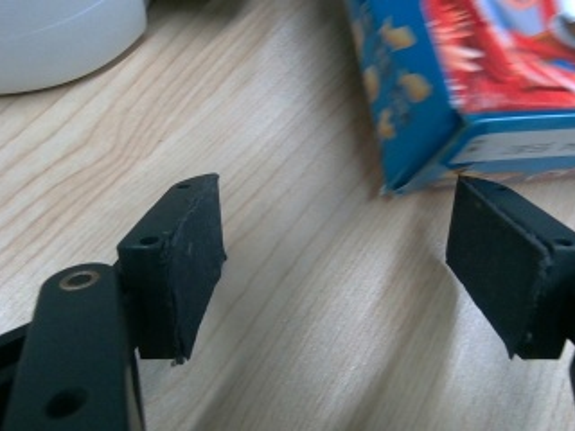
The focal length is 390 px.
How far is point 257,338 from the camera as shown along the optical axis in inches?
3.91

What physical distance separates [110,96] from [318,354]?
10.6cm

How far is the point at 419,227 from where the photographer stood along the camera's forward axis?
113 millimetres

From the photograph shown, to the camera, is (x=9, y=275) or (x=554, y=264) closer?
(x=554, y=264)

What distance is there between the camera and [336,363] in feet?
0.317

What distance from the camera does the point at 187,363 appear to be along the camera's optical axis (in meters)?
0.097

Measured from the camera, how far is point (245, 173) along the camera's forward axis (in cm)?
12.1

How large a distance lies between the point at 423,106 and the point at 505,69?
0.018m

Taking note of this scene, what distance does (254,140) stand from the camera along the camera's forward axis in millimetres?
126

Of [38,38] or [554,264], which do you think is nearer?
[554,264]

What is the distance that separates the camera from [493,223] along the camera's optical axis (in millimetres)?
78

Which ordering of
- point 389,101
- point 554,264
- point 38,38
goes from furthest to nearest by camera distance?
point 38,38 → point 389,101 → point 554,264

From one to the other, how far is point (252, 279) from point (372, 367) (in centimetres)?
3.8

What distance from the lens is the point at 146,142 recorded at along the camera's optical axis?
12.5 centimetres

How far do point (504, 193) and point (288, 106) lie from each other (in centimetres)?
7.5

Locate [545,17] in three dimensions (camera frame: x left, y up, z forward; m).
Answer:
(-0.058, 0.045, 0.084)

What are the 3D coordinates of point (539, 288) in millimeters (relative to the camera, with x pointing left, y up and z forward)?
(-44, -13, 66)

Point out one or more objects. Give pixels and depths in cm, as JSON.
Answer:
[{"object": "snack box", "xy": [538, 72], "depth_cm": 7.8}]
